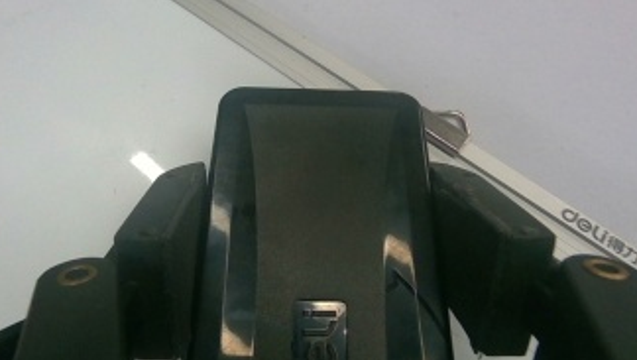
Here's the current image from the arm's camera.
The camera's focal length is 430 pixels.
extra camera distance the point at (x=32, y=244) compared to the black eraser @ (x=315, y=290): 3.5 cm.
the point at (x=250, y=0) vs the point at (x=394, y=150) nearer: The point at (x=394, y=150).
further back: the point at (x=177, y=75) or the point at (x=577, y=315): The point at (x=177, y=75).
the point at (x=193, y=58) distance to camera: 14.6 cm.
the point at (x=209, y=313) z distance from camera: 7.3 cm.
